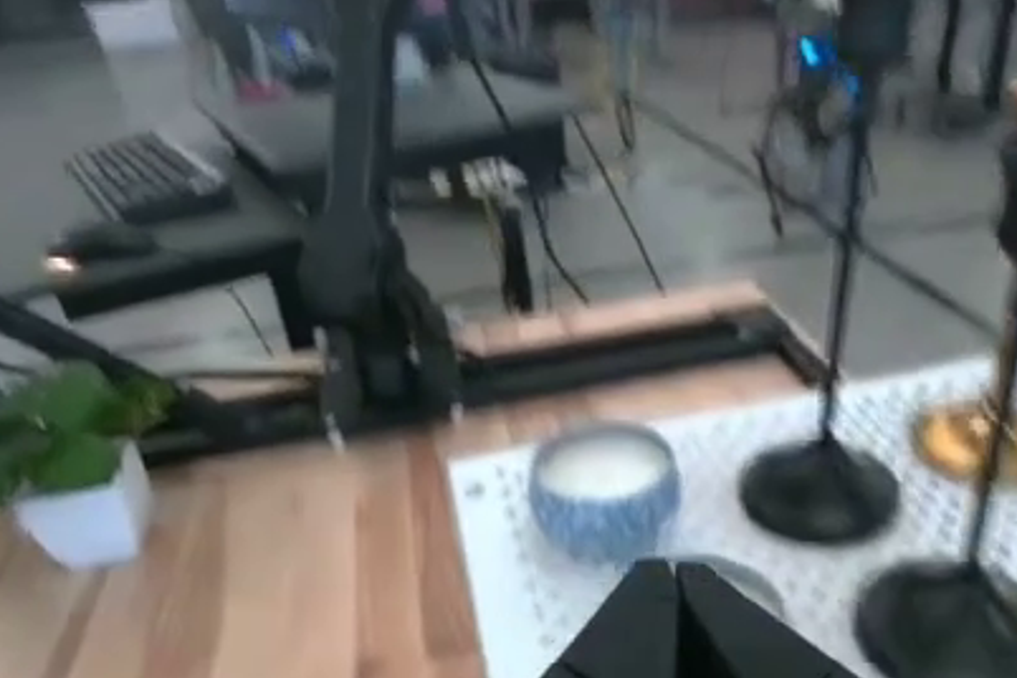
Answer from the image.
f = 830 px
nearest to cam (the blue-patterned candle cup seen at (603, 492)|the black candle stick holder seen at (957, 631)) = The black candle stick holder
measured distance the black candle stick holder seen at (957, 631) to the blue-patterned candle cup seen at (603, 492) = 0.13 meters
the blue-patterned candle cup seen at (603, 492) measured width = 0.06 meters
